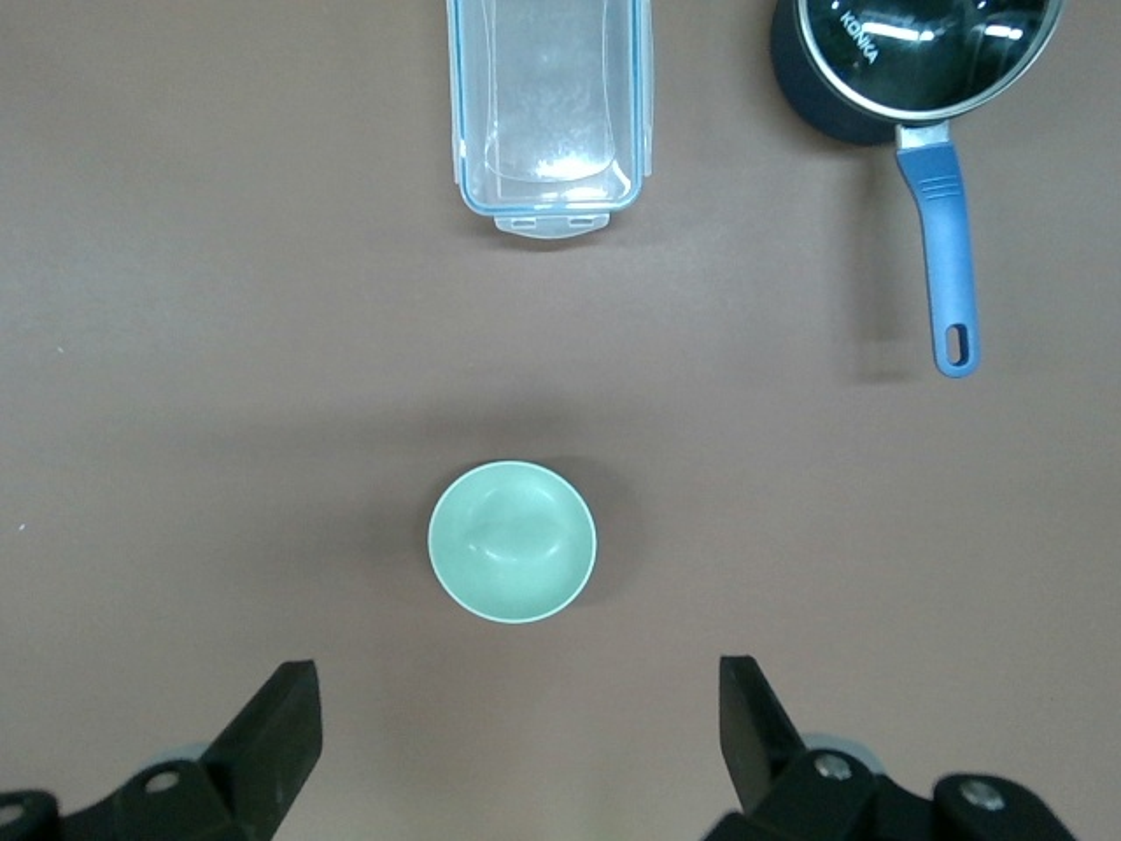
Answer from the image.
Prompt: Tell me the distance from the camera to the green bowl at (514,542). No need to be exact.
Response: roughly 0.59 meters

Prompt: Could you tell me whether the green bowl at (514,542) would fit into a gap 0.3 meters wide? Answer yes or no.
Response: yes

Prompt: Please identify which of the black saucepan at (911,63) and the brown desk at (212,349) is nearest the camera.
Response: the black saucepan

